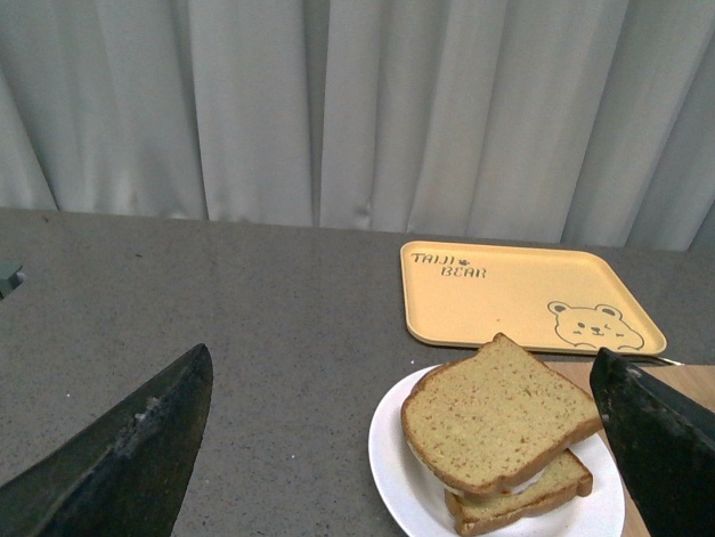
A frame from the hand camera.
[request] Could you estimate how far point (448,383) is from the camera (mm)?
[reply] 385 millimeters
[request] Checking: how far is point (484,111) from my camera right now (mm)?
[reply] 638 millimeters
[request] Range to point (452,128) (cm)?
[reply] 64.8 centimeters
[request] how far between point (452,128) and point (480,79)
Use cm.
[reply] 7.3 centimeters
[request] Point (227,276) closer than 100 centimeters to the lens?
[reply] Yes
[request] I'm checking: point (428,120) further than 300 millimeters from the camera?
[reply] Yes
